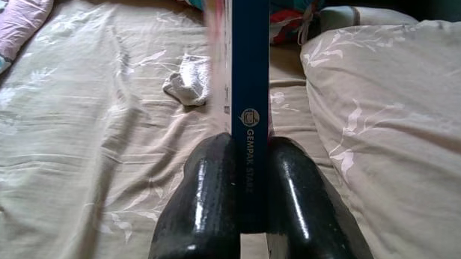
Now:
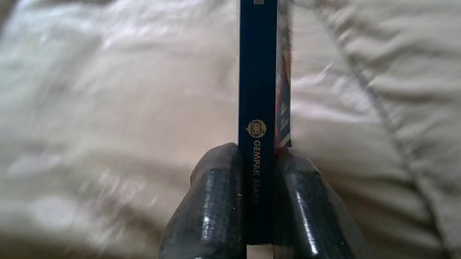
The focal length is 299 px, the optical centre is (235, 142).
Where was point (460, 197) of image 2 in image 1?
out of view
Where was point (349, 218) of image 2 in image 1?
on the gripper
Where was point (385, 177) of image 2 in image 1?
out of view
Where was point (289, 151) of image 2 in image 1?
on the gripper
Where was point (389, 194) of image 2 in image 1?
out of view
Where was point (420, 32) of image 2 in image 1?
out of view
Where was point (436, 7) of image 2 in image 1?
[428, 248]
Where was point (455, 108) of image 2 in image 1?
out of view
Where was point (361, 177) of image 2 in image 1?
out of view
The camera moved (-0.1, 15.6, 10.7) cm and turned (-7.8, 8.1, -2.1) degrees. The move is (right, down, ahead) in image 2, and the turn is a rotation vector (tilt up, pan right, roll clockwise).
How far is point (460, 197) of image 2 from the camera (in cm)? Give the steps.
In image 1: out of view, so can't triangulate
Depth ~ 15.9 cm
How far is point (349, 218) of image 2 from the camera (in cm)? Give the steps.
In image 1: it moves with the camera, so can't triangulate
Depth ~ 6.4 cm
